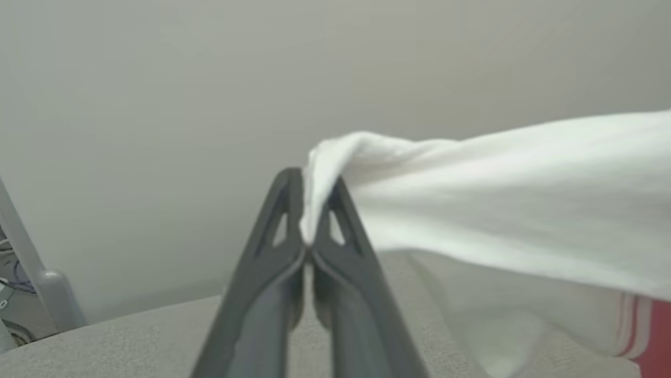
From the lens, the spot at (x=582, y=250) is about 13 cm away.
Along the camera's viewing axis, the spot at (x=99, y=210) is 66 cm out.
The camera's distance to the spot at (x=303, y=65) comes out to 61 cm.
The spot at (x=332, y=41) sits 60 cm from the camera.
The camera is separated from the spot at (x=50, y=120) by 56 cm.
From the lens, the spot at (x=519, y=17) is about 66 cm away.
